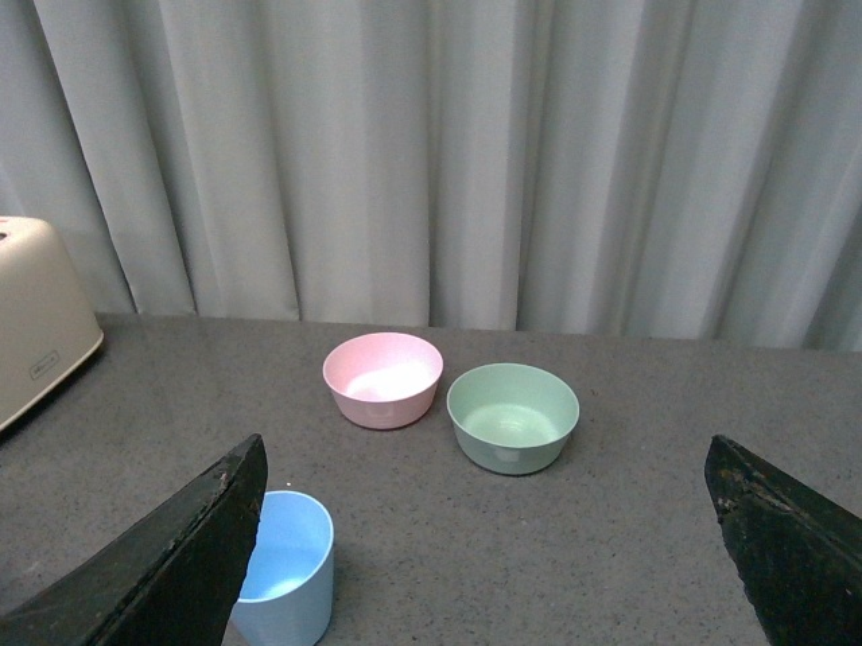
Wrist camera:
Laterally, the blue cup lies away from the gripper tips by nine centimetres left.
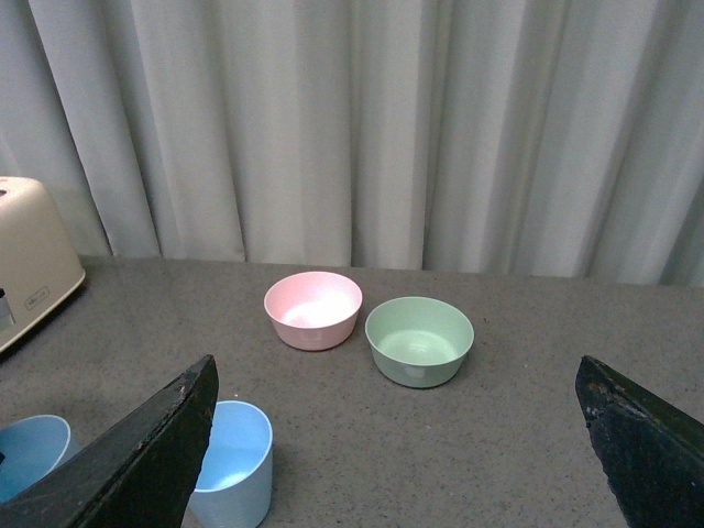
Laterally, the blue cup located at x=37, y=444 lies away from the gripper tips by twenty-five centimetres left.
